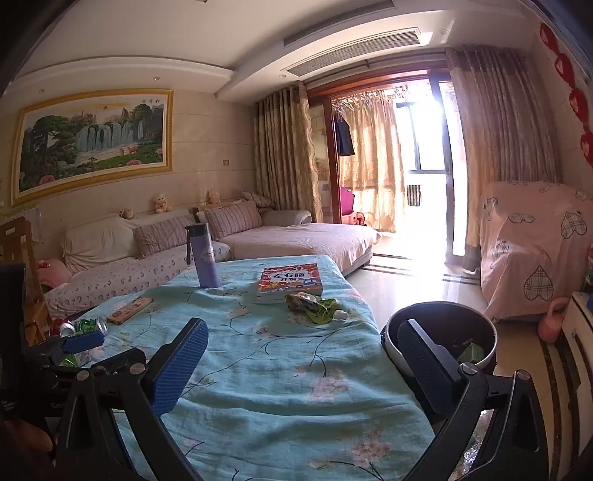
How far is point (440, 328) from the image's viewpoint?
0.373 meters

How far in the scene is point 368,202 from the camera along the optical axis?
146.01 inches

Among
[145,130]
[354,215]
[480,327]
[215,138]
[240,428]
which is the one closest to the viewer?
[240,428]

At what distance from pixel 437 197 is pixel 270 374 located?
3536 mm

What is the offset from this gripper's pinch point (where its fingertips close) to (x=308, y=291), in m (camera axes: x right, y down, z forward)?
(0.016, 0.050, 0.394)

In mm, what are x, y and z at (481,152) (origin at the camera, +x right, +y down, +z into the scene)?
(1548, -871, 1355)

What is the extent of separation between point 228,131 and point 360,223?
236.4 centimetres

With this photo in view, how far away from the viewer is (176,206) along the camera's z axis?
232.3 cm

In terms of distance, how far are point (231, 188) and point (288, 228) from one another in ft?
3.928

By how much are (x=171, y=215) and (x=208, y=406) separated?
239.0cm

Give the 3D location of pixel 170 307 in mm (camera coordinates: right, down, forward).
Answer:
(-346, 141, 524)

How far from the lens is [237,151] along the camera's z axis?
2854mm

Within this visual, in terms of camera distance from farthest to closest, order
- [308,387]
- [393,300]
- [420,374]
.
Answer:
[393,300] → [308,387] → [420,374]

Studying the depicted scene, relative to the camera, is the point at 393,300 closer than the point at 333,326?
No

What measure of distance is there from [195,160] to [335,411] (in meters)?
2.903

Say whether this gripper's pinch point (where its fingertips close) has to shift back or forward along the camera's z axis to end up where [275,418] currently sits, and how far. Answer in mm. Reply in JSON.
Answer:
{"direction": "forward", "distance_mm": 89}

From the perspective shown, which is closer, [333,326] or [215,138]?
[333,326]

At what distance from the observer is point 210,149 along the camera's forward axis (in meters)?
2.546

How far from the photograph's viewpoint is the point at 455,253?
191.7cm

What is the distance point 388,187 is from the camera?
3400 millimetres

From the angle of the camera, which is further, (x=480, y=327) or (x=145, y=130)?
(x=145, y=130)

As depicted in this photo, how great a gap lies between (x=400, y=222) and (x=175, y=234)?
3139 mm

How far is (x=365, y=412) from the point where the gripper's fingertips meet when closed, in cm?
18.1

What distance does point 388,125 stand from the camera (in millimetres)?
3075

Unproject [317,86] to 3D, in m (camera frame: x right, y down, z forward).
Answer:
(0.200, -2.025, 2.211)

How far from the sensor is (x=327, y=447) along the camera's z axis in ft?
0.573

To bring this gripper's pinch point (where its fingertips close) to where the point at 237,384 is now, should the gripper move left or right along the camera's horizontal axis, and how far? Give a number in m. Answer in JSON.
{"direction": "left", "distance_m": 0.092}
